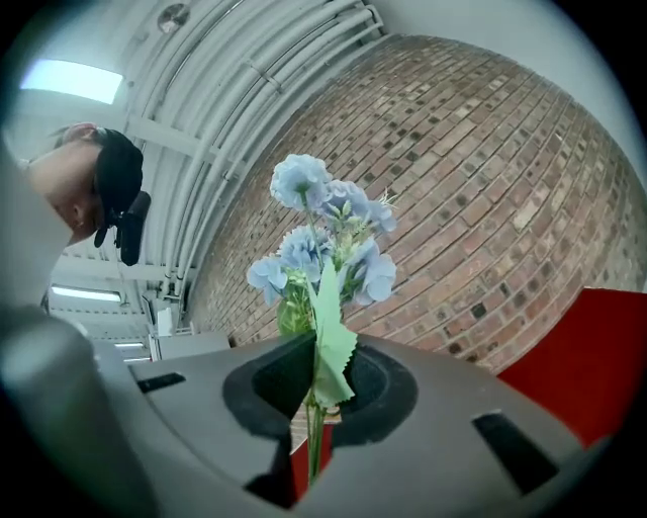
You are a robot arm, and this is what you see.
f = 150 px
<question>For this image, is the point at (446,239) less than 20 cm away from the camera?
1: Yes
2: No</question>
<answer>2: No</answer>
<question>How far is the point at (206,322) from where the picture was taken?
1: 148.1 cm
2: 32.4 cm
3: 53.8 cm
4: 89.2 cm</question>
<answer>1: 148.1 cm</answer>
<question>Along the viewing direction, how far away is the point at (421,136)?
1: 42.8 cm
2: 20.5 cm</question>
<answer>1: 42.8 cm</answer>
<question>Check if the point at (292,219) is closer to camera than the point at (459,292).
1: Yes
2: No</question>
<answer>2: No</answer>
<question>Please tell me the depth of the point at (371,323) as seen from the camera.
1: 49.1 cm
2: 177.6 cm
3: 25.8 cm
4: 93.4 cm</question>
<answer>1: 49.1 cm</answer>
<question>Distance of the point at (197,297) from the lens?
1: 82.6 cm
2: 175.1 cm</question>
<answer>2: 175.1 cm</answer>
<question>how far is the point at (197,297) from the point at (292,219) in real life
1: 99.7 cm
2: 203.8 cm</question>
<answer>2: 203.8 cm</answer>
